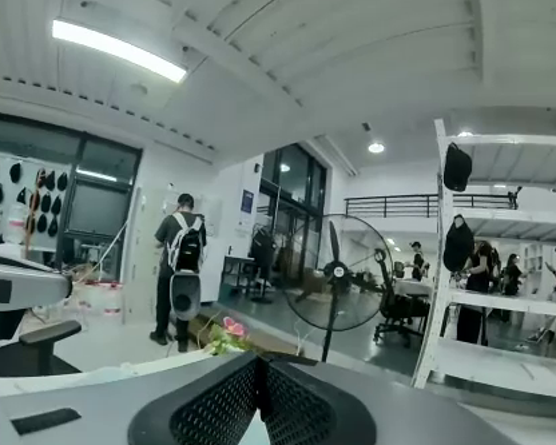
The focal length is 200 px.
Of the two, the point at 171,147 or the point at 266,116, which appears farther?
the point at 171,147

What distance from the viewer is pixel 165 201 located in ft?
8.173

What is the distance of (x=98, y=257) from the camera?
7.304 feet

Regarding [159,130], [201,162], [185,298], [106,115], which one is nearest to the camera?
[185,298]

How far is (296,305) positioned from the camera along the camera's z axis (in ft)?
4.136

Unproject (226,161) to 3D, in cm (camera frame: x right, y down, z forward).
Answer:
(-86.7, -107.4, 339.5)

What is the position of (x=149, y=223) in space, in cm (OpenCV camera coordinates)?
(-164.8, -2.4, 230.7)

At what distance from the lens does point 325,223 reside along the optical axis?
1.410 metres

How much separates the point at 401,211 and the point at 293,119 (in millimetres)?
5674

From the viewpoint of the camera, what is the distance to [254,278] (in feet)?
13.668

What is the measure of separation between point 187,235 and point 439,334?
2.134 metres

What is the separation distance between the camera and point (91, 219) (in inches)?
87.84

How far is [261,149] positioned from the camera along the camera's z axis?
2943 millimetres

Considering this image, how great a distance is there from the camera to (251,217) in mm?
4271

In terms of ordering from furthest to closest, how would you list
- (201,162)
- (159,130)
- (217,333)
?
(201,162) > (159,130) > (217,333)

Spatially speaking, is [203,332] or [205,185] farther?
[205,185]

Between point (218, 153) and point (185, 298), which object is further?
point (218, 153)

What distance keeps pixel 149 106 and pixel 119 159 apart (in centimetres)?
98.5

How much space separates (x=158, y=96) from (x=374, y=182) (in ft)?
22.735

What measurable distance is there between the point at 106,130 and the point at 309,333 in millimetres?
3854

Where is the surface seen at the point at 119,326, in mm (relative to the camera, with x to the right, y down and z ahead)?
(-1876, 1183, 1764)

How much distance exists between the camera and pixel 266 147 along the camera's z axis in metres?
2.895

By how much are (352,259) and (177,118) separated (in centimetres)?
289.8
